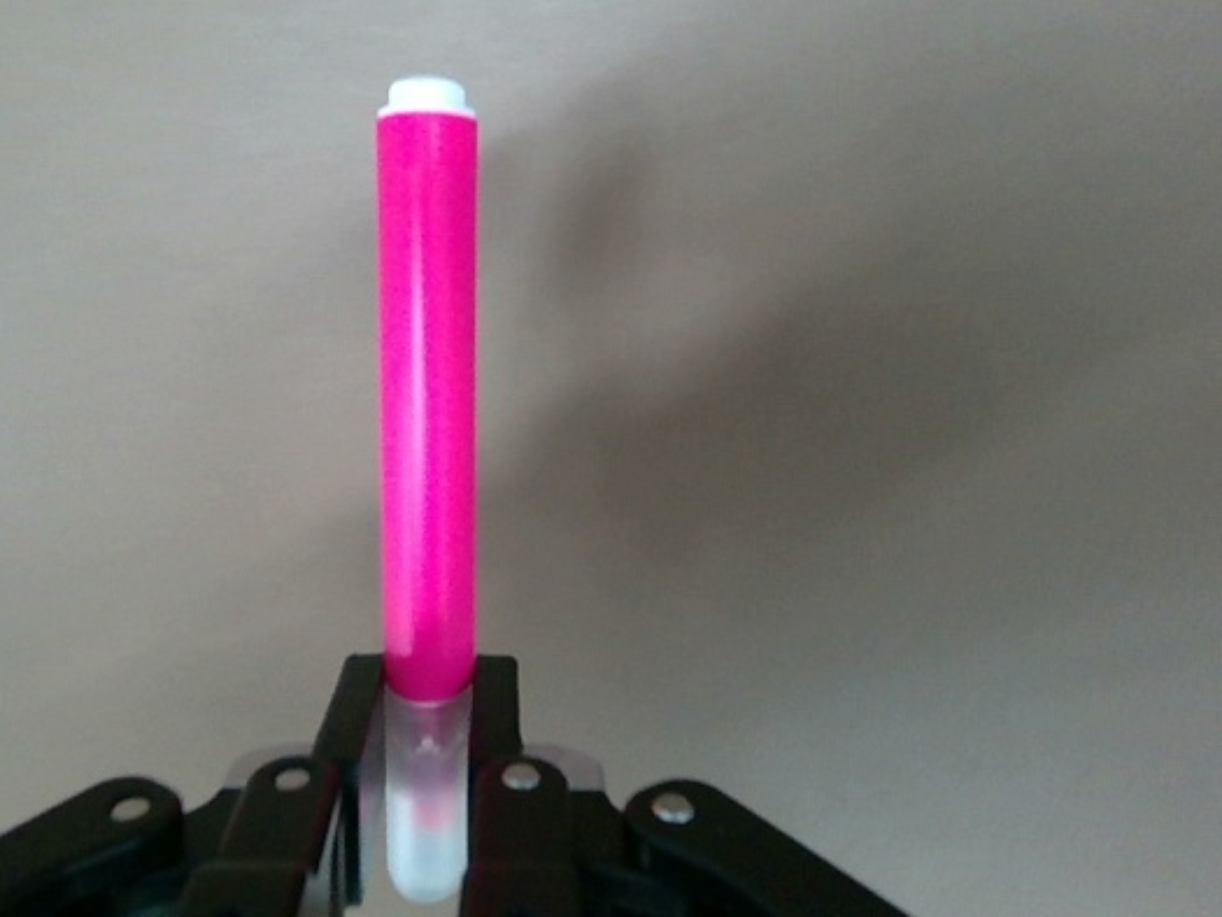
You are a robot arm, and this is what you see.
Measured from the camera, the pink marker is 5.0 inches away.
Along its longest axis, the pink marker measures 3.8 inches.
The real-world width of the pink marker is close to 0.5 inches.
